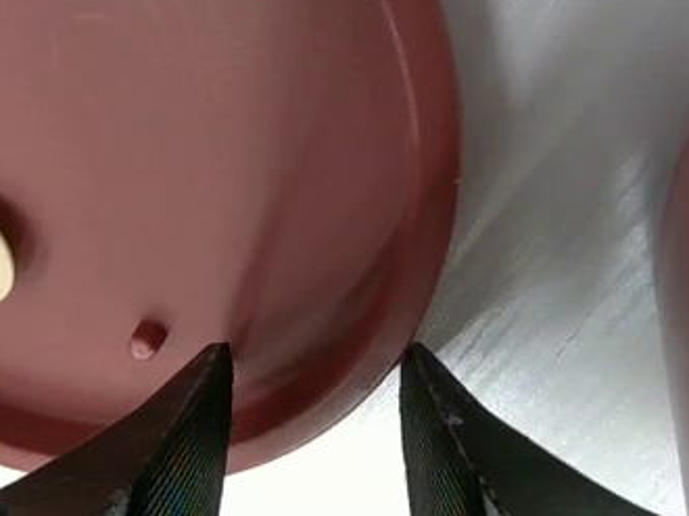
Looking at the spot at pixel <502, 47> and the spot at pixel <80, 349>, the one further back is the spot at pixel <80, 349>.
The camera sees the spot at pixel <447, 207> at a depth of 12.2 centimeters.
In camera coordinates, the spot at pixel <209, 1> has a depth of 11.4 centimeters.
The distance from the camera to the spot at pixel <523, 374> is 14.6 centimeters.
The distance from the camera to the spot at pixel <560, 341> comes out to 14.0 centimeters.
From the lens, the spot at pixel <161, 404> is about 11.0 centimeters away.
